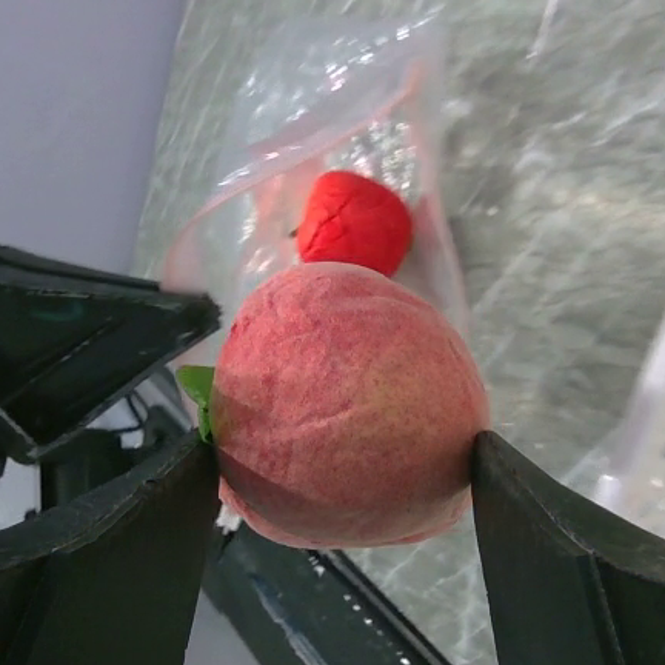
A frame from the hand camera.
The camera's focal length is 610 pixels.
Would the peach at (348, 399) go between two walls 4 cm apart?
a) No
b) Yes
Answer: a
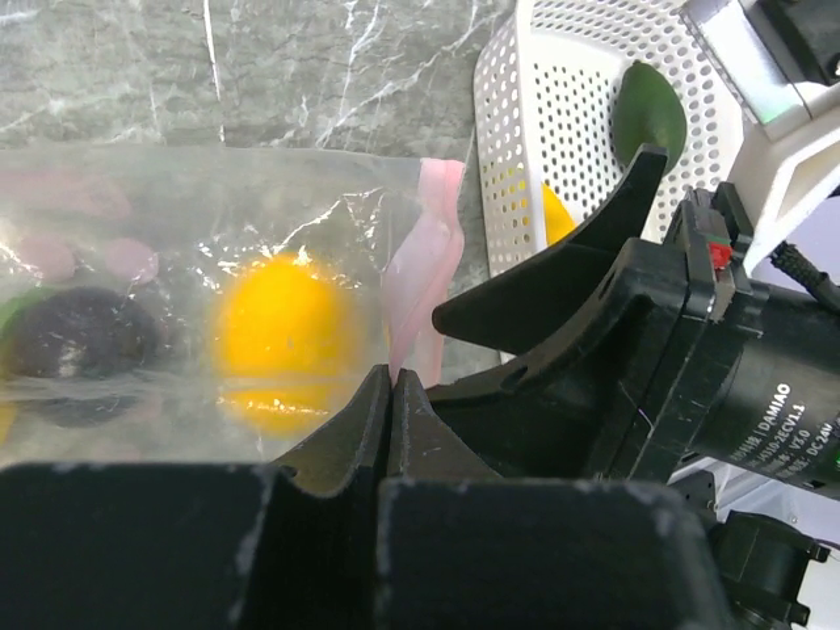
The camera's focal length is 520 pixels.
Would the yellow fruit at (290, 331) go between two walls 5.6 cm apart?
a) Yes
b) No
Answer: b
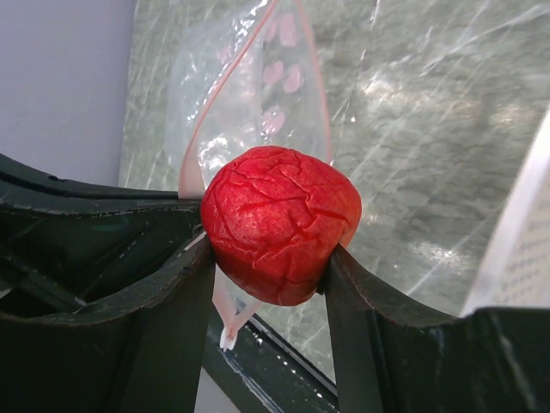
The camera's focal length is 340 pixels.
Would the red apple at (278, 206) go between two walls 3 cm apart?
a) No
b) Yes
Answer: a
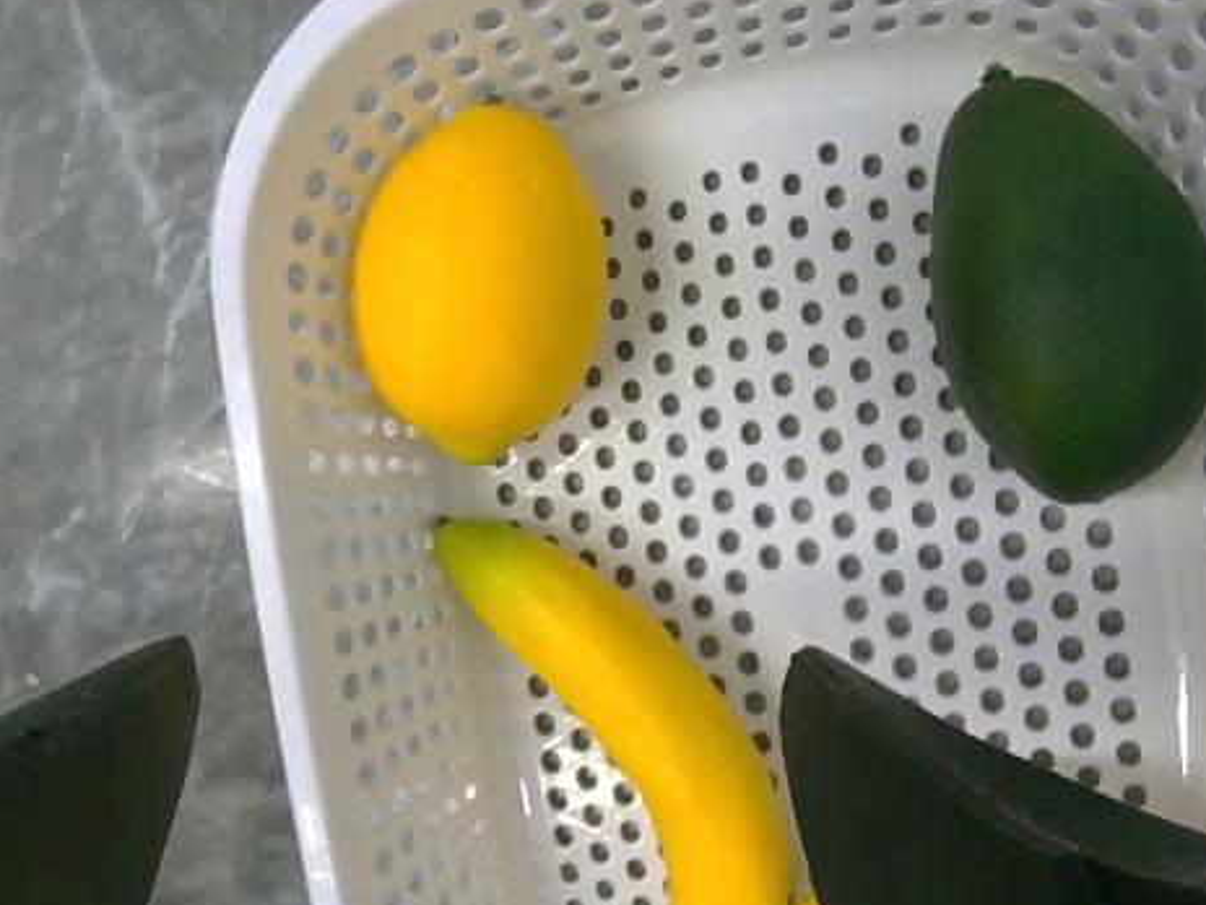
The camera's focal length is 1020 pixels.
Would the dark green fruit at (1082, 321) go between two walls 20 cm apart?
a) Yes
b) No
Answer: a
